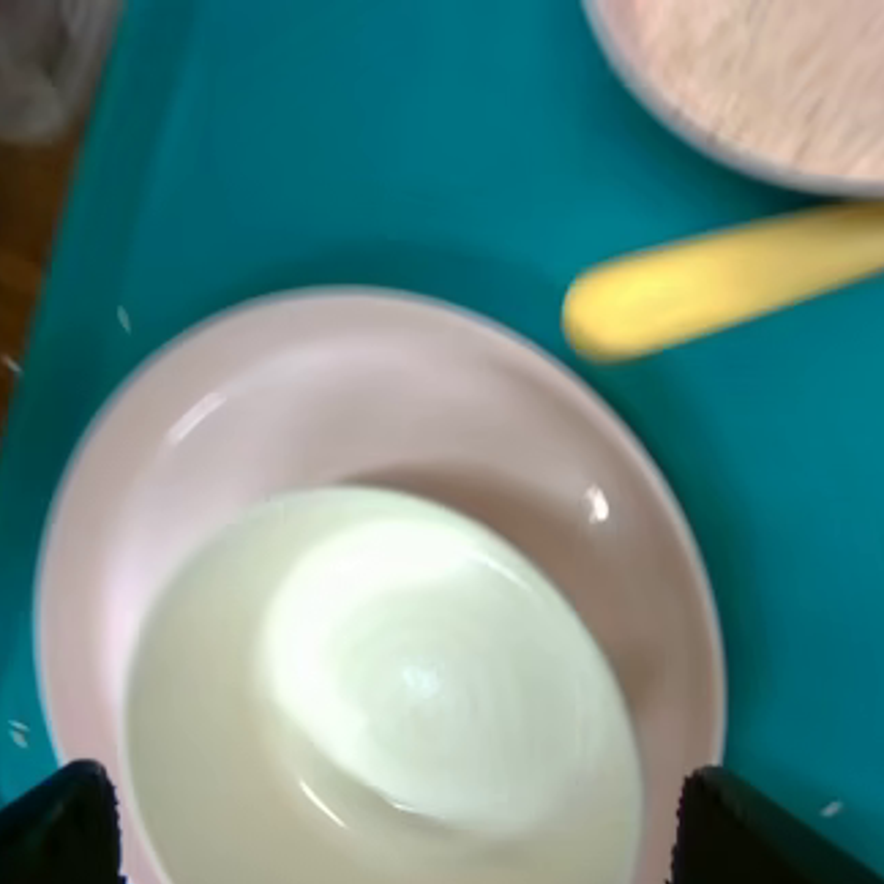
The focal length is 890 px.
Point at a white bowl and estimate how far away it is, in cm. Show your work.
Pixel: (366, 658)
Edges: (126, 735), (628, 735)
Size in pixels = 628 - 126 = 502 px
Real size ~ 12.7 cm
Distance = focal length * real size / size in pixels = 890 * 12.7 / 502 = 22.5 cm
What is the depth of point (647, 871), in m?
0.21
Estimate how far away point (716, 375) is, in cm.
20.8
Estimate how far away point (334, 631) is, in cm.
24.2
